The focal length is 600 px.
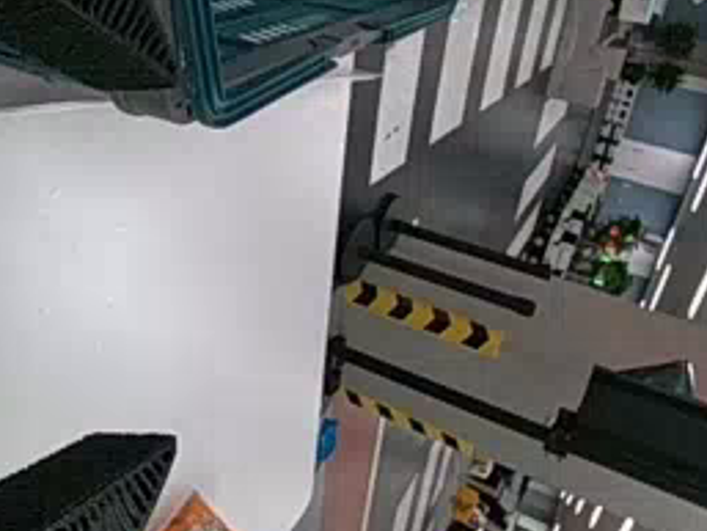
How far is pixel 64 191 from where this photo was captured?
397 mm

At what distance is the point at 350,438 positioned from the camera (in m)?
3.89

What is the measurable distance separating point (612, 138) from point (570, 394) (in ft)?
43.12

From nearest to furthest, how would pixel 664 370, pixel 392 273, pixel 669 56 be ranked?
pixel 664 370 → pixel 392 273 → pixel 669 56

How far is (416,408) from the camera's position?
303.0cm

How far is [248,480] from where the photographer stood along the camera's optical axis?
2.594ft

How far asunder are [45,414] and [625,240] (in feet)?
38.11

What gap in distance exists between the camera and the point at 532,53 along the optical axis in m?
4.93

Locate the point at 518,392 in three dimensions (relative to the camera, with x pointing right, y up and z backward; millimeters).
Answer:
(770, -589, -2724)

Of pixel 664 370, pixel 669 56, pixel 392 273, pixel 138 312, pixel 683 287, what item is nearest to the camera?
pixel 138 312

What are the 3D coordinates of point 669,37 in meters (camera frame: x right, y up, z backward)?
(7.102, 5.137, -12.744)

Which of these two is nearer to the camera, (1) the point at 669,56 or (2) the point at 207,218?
(2) the point at 207,218

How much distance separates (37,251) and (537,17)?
5.02 m

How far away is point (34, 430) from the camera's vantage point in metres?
0.44

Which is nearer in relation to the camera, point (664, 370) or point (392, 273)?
point (664, 370)

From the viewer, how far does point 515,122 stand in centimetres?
533.4

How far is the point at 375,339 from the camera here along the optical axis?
299.4 cm

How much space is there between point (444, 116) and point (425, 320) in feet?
4.24

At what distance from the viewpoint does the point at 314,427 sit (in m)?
0.95

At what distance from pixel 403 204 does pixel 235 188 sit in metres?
2.80

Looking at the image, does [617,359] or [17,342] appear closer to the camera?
[17,342]

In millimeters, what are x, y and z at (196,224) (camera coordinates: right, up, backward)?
(-134, 36, -526)

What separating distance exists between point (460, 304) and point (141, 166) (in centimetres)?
255.6
